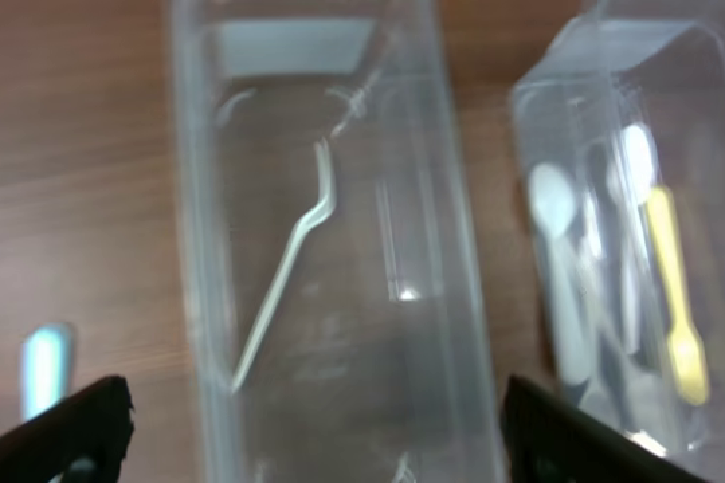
Which half of a mirrored copy of this photo contains the white handle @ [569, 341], left or right? Answer in JSON.
Answer: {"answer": "left"}
Between the white handle and the image centre, which has the larger pixel x-coordinate, the centre or the object? Answer in JSON.
Answer: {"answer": "the object"}
